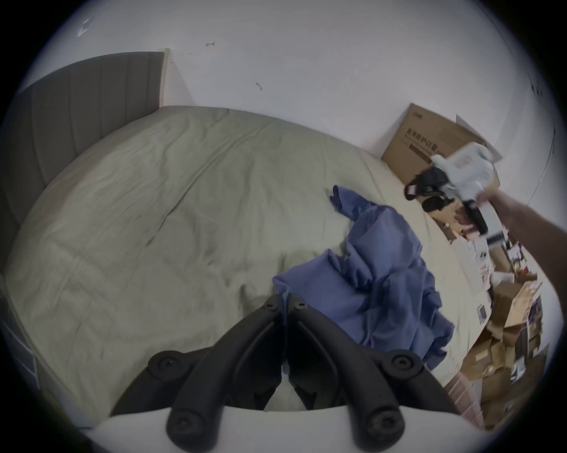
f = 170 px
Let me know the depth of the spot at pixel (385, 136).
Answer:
908 millimeters
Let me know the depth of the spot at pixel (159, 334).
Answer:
122 millimeters
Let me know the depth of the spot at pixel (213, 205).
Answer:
260 millimeters
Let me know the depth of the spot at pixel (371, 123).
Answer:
848 millimeters
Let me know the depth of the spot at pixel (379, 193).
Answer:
510 millimeters
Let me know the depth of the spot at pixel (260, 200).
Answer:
299 millimeters
